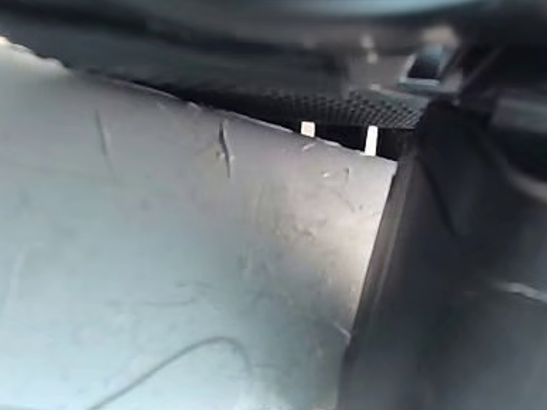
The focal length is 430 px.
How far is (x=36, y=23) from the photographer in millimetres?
62

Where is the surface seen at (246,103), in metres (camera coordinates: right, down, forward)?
(-0.004, -0.018, 0.079)

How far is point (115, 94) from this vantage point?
81 mm

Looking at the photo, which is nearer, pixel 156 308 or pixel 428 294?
pixel 428 294

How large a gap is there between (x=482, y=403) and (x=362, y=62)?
0.049 meters

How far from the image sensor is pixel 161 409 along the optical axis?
72 mm

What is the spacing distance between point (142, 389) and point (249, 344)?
0.059 feet

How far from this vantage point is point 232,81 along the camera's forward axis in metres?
0.068

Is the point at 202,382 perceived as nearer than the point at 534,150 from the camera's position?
No

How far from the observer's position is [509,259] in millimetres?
46

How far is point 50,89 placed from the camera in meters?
0.080

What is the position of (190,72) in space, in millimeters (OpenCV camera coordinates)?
(-12, -20, 68)

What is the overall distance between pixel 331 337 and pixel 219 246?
0.026 metres

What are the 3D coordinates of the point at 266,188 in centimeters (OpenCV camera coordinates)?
(-0.1, -0.3, 8.2)

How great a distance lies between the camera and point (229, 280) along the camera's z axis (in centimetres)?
7.9

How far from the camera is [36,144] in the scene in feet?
0.257

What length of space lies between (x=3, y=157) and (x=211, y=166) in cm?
3.2

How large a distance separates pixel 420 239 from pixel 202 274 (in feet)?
0.133

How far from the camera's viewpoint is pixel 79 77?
0.265ft
